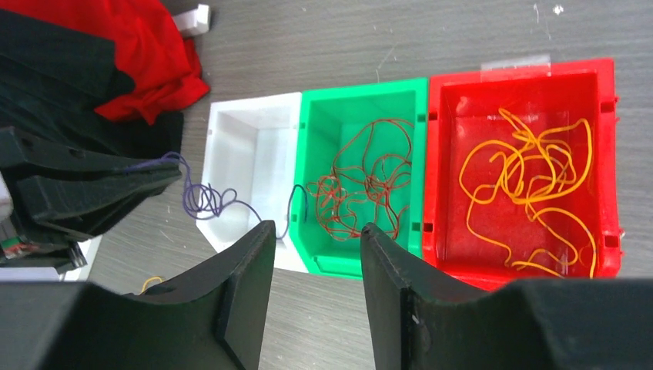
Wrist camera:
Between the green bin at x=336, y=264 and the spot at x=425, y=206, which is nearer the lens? the spot at x=425, y=206
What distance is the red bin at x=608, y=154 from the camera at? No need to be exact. 21cm
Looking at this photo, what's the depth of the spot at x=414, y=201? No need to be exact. 27cm
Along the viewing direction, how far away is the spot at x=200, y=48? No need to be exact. 52cm
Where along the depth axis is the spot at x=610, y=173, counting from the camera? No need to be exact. 21cm
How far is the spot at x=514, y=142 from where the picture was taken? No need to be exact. 30cm
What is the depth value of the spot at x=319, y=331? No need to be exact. 37cm
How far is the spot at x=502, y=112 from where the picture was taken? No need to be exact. 30cm
